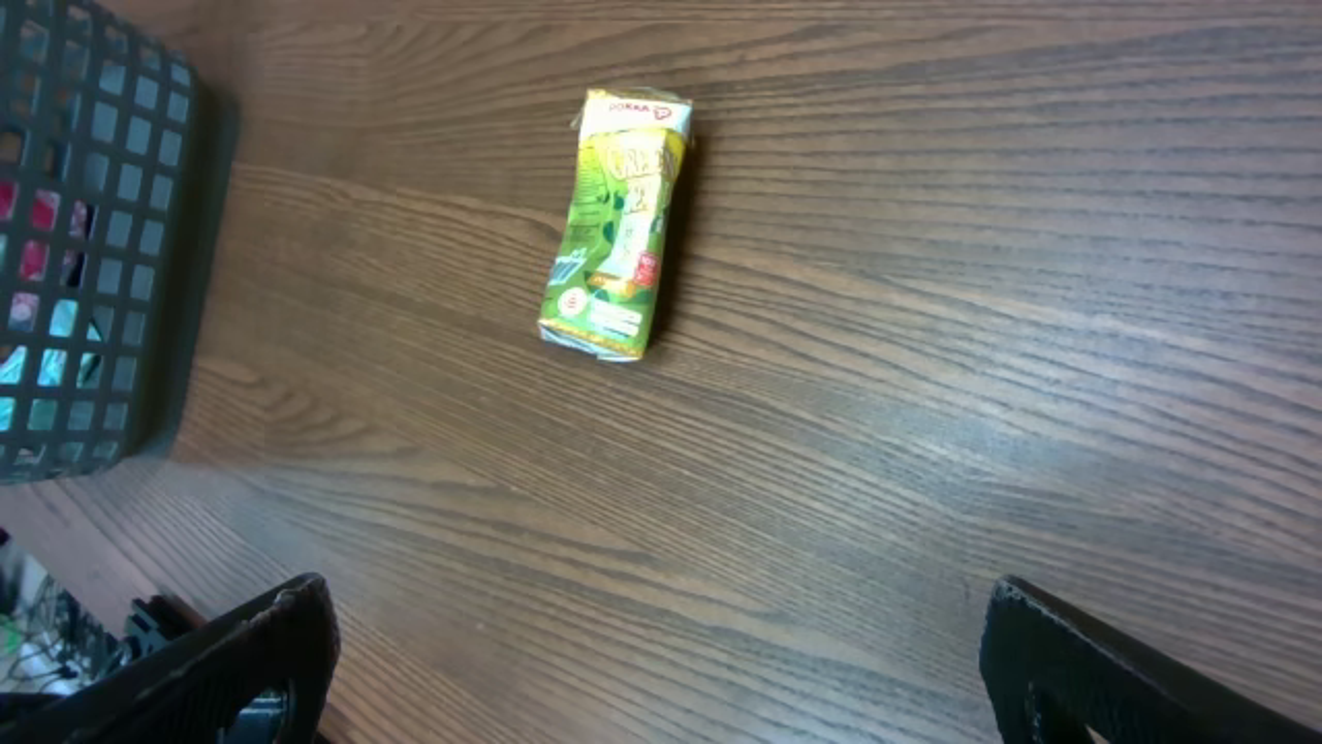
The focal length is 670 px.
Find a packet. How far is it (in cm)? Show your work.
Location: (600, 302)
Edge pixels: (588, 353), (643, 90)
Span in the image = √((643 − 588)² + (353 − 90)²) = 269 px
Physical span ≈ 13.2 cm
Depth = focal length × physical span / span in the image = 670 × 13.2 / 269 = 32.9 cm
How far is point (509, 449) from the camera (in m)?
0.398
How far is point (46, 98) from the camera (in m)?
0.451
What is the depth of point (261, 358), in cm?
52.5
